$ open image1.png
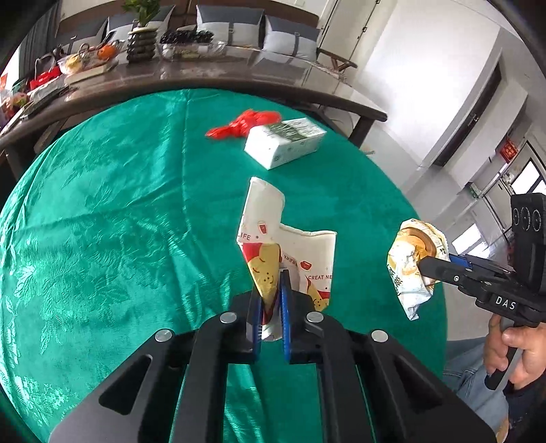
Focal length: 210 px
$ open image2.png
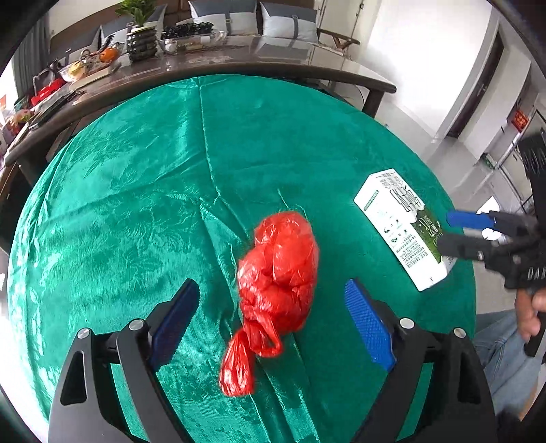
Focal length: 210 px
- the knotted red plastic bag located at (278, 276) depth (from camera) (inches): 4.6
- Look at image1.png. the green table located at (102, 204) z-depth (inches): 6.2
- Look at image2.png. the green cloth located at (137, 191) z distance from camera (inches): 6.7
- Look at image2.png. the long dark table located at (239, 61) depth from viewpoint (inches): 14.4
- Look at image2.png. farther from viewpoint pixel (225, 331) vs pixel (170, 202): pixel (170, 202)
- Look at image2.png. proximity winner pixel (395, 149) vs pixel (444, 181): pixel (395, 149)
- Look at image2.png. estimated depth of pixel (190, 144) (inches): 8.5
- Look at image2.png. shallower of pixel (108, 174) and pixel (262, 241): pixel (262, 241)
